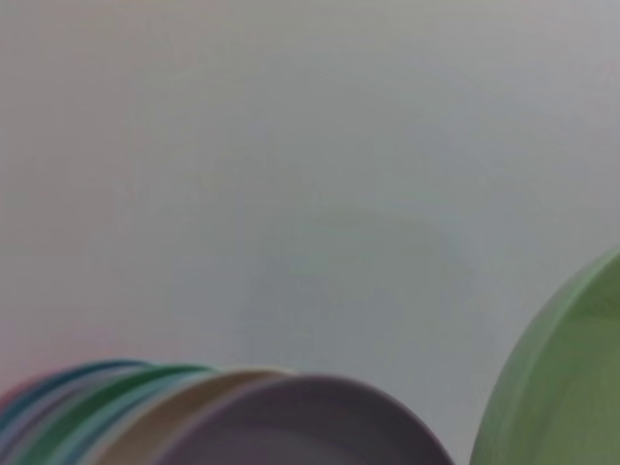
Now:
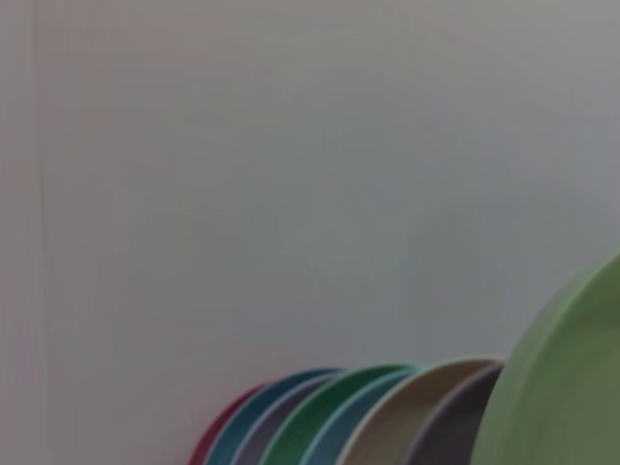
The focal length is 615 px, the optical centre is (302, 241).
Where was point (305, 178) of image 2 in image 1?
[157, 150]
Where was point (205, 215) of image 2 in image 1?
[29, 165]
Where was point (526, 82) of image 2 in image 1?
[403, 103]
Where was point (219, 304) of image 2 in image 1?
[25, 267]
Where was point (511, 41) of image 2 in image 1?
[397, 59]
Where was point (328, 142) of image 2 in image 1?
[191, 117]
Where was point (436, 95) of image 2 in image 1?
[313, 95]
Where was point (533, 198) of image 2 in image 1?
[387, 218]
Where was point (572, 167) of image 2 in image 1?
[430, 196]
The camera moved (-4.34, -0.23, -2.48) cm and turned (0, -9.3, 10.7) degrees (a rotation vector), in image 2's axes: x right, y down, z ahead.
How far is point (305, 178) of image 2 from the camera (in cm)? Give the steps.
Same point in image 1: (157, 150)
Lens distortion: small
Without the rotation = (157, 150) rotated by (0, 9.3, -10.7) degrees = (245, 171)
Disparity in x = 245 - 305 = -60 px
Pixels from centre = 245 - 302 = -57 px
Depth = (focal length * move right - pixels from centre * move ahead) / disparity = (615 * (-4.34) - (-57) * (-2.48)) / (-60) = (-2669.1 - 141.36) / (-60) = -2810.46 / (-60) = 46.8 cm
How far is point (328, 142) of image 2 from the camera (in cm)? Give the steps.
Same point in image 1: (191, 117)
Lens distortion: small
Without the rotation = (191, 117) rotated by (0, 9.3, -10.7) degrees = (271, 132)
Disparity in x = 271 - 328 = -57 px
Pixels from centre = 271 - 302 = -31 px
Depth = (focal length * move right - pixels from centre * move ahead) / disparity = (615 * (-4.34) - (-31) * (-2.48)) / (-57) = (-2669.1 - 76.88) / (-57) = -2745.98 / (-57) = 48.2 cm
